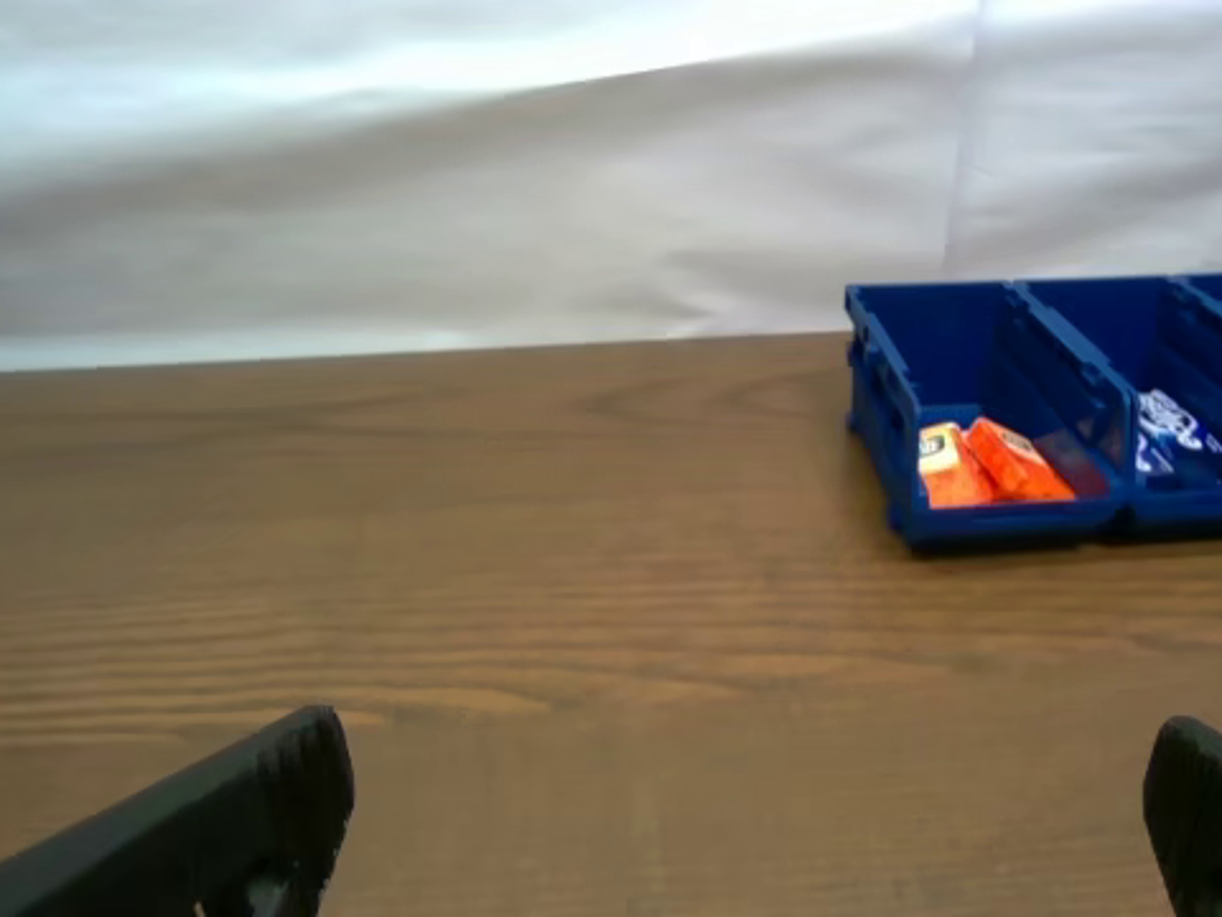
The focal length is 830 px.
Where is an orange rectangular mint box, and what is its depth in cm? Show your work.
Location: (1011, 459)
Edges: (975, 424), (1039, 497)
Apparent size = sqrt((1039 - 975)**2 + (497 - 424)**2) = 97 px
True size ~ 4.6 cm
Distance from the camera = focal length * true size / apparent size = 830 * 4.6 / 97 = 39.4 cm
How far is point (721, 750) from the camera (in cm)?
30.2
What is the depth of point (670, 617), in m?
0.36
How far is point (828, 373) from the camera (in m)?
0.57
